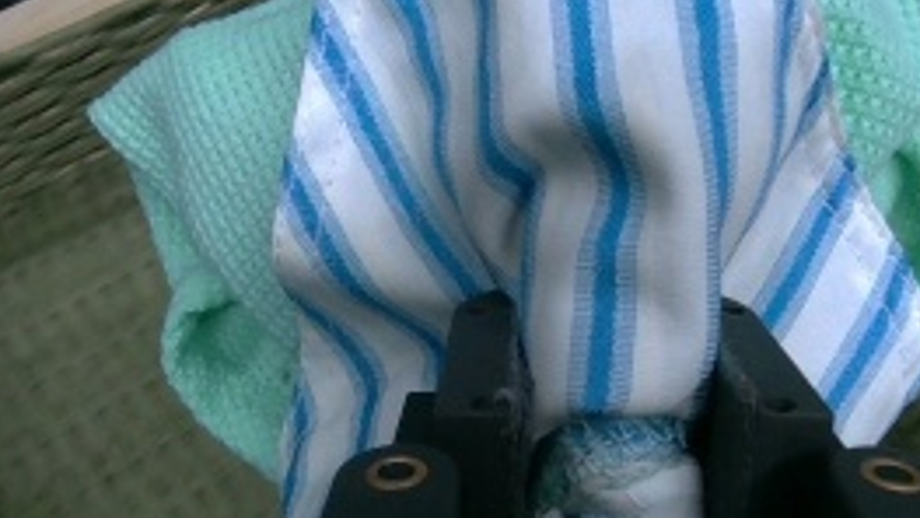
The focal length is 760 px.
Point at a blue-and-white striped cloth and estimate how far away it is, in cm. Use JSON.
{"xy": [571, 145], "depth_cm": 8.6}
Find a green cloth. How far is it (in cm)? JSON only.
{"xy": [194, 117], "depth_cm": 11.2}
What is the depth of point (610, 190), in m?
0.087
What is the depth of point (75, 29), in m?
0.293
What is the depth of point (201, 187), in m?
0.115
